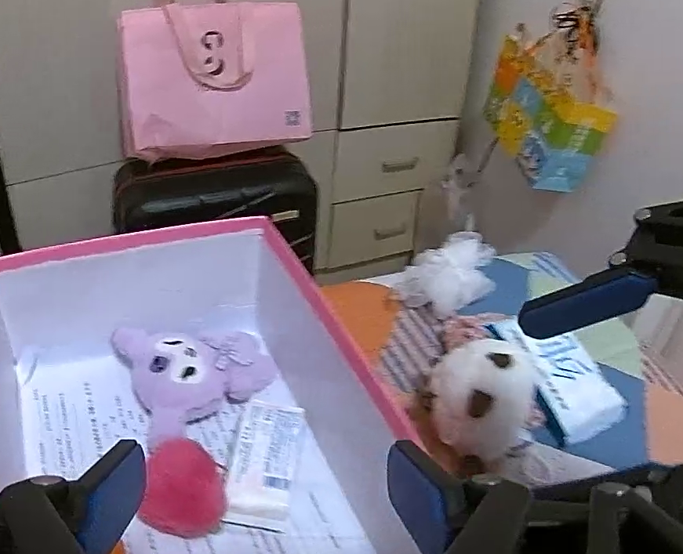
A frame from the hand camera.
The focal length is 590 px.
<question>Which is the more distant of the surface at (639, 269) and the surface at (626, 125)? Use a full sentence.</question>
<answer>In this photo, of the surface at (639, 269) and the surface at (626, 125), the more distant one is the surface at (626, 125).</answer>
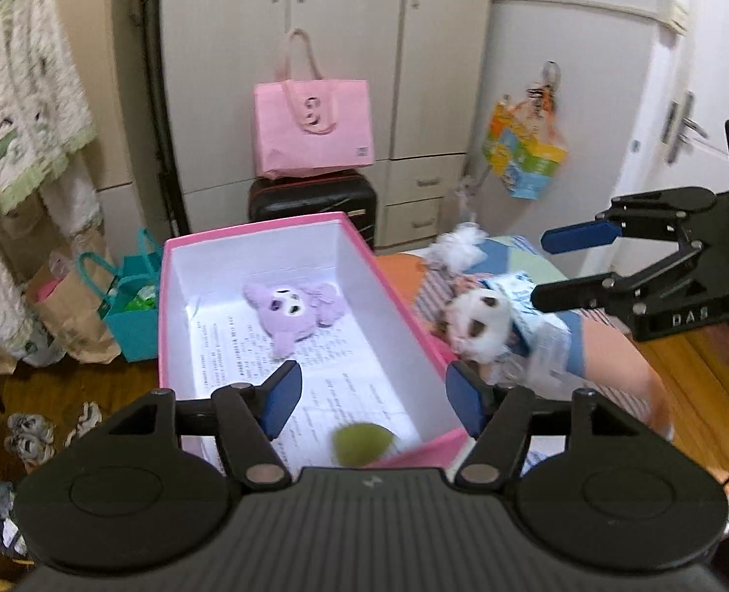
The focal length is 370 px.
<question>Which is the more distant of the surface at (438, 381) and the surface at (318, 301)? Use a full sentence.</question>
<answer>In this photo, of the surface at (438, 381) and the surface at (318, 301), the more distant one is the surface at (318, 301).</answer>
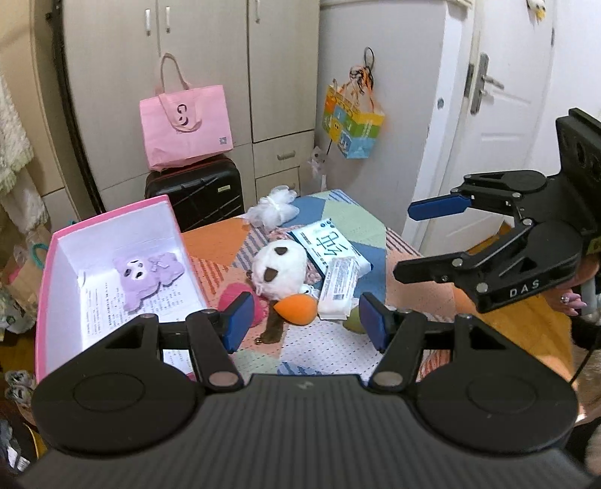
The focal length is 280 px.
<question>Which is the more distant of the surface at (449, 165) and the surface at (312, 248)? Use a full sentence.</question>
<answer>In this photo, of the surface at (449, 165) and the surface at (312, 248), the more distant one is the surface at (449, 165).</answer>
